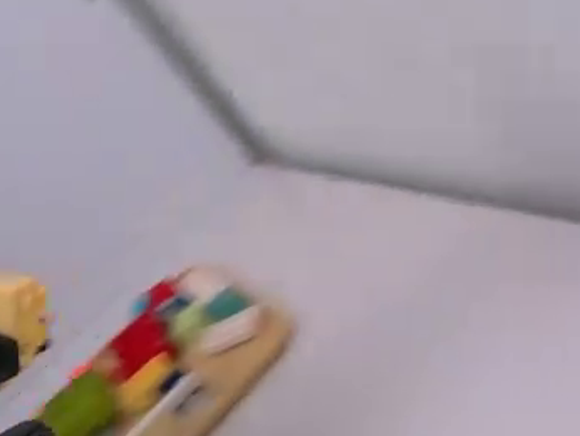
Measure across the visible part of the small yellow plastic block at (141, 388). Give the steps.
Actual size ≈ 6.3 cm
Endpoints: (119, 408), (172, 364)
Size in pixels = √((172 − 119)² + (408 − 364)²) = 69 px
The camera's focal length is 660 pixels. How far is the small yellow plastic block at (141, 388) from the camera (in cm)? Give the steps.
Depth = focal length × actual size / size in pixels = 660 × 6.3 / 69 = 60.3 cm
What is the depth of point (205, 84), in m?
0.832
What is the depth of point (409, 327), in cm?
50.3
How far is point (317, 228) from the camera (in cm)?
69.1
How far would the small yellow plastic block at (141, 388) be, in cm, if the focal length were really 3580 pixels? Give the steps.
Depth = focal length × actual size / size in pixels = 3580 × 6.3 / 69 = 326.9 cm
